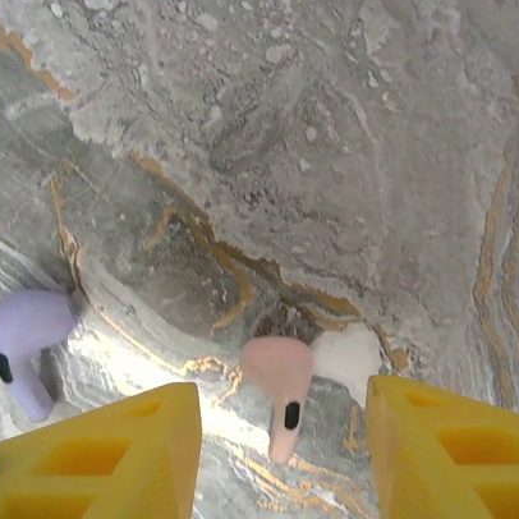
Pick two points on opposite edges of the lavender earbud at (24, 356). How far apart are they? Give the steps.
Real span ≈ 2.4 cm
Opposite edges: (13, 396), (43, 290)
Span in the image = √((43 − 13)² + (396 − 290)²) = 110 px
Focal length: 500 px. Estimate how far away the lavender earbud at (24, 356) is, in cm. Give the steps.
Depth = focal length × real span / span in the image = 500 × 2.4 / 110 = 10.9 cm
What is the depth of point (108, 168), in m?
0.109
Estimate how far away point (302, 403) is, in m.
0.111
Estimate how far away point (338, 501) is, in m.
0.126
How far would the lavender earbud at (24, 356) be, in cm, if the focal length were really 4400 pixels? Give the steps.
Depth = focal length × real span / span in the image = 4400 × 2.4 / 110 = 96.0 cm
